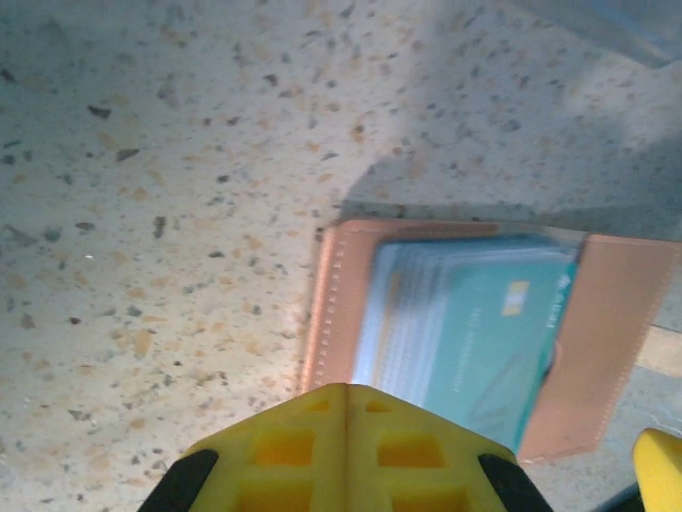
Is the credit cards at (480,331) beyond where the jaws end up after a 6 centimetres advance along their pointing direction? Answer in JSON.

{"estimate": false}

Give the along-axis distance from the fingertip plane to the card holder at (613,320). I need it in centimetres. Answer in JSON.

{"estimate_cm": 6.7}

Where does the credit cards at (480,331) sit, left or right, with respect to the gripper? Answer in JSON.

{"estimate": "right"}

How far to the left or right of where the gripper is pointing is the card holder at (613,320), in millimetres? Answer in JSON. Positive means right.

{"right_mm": 105}

